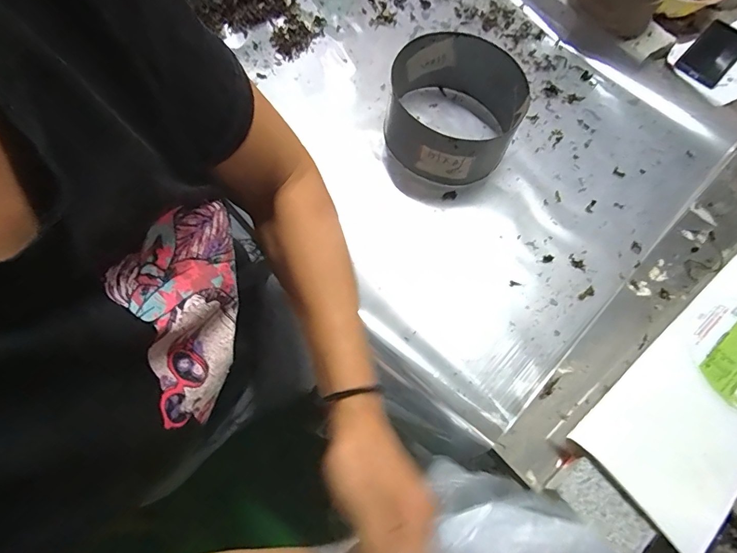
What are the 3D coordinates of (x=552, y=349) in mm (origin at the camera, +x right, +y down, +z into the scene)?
(235, 93, 521)

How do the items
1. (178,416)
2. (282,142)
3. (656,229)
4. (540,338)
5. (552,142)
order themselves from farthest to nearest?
(552,142) > (656,229) > (540,338) > (282,142) > (178,416)

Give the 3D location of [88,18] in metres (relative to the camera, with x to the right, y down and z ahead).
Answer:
(-0.124, -0.114, 0.190)

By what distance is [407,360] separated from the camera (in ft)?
1.686

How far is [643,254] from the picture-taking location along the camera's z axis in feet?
1.886

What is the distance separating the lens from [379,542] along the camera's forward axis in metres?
0.258

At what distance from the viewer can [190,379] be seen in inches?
10.80

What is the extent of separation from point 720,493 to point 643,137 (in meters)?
0.510

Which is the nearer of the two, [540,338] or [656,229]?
[540,338]

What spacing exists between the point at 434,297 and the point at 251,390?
0.864ft

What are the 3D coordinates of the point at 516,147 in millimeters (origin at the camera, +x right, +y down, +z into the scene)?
(233, -202, 652)

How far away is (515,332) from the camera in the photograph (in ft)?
1.728

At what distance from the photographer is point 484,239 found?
0.587 metres

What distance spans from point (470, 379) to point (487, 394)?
0.085ft

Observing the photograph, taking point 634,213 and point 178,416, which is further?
point 634,213

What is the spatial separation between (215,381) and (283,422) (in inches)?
26.27

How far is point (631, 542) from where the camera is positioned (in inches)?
16.37

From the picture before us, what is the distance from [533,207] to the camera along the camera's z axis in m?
0.610

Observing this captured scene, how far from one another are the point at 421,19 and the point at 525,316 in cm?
55.8

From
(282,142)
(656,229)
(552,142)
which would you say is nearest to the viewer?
(282,142)

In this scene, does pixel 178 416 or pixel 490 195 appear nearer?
pixel 178 416

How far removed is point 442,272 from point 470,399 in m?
0.175

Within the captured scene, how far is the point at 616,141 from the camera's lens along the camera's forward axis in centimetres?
66.3
